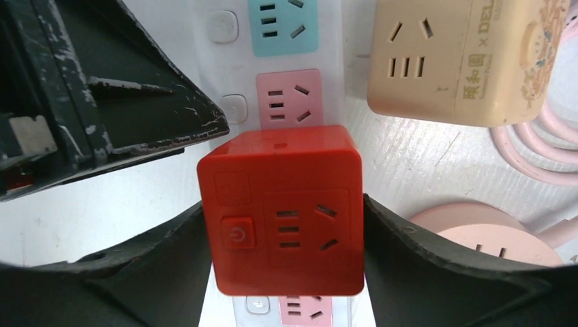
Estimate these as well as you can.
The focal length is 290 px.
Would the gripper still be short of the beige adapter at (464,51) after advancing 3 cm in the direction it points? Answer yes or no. no
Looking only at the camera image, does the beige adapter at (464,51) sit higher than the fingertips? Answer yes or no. yes
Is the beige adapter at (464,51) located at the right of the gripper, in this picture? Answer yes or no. yes
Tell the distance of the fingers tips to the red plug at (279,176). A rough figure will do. about 0.05 m
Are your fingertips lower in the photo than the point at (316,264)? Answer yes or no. no
